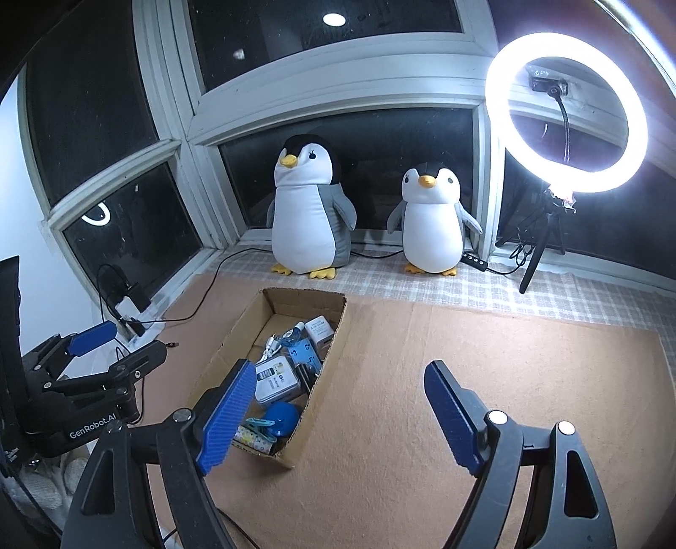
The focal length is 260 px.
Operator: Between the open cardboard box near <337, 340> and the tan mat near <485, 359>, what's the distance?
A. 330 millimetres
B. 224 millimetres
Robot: B
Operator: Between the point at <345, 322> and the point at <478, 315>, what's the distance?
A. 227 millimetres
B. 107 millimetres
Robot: A
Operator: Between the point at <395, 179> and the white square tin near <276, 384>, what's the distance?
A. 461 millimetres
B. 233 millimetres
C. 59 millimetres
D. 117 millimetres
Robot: A
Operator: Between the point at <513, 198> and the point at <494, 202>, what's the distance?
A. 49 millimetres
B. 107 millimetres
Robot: A
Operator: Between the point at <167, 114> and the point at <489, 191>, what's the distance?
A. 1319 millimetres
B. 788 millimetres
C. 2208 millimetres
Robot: B
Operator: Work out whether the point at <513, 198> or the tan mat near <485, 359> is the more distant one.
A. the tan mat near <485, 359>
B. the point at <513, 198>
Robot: B
